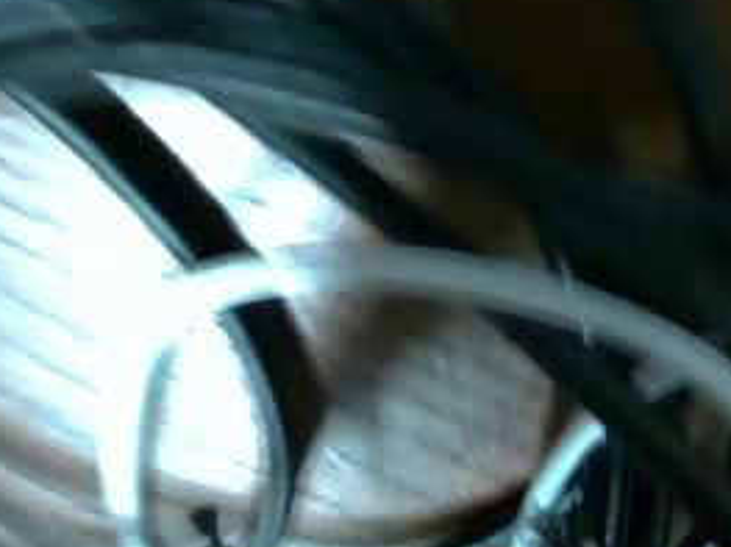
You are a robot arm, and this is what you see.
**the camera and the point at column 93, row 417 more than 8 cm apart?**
yep

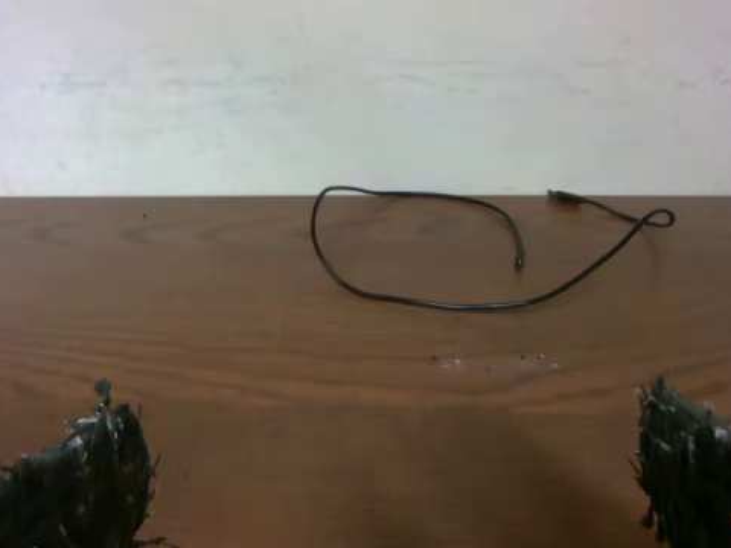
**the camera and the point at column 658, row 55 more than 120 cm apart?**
nope

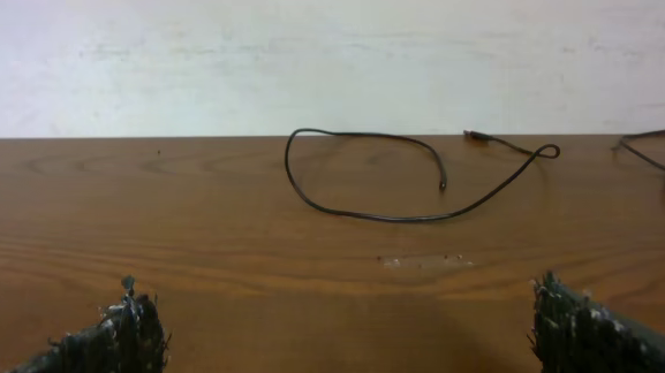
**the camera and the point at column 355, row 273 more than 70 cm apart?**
nope

